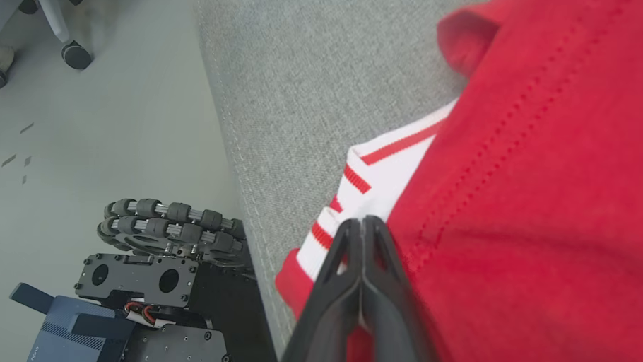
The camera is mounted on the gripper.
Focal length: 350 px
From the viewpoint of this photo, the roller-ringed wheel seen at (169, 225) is 37.2 cm away.
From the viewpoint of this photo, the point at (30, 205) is 81.1 cm away.
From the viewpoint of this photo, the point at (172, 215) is 37.2 cm away.
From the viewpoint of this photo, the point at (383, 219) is 9.6 cm away.
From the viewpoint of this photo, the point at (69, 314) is 39.1 cm away.
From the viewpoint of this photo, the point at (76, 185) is 77.8 cm away.
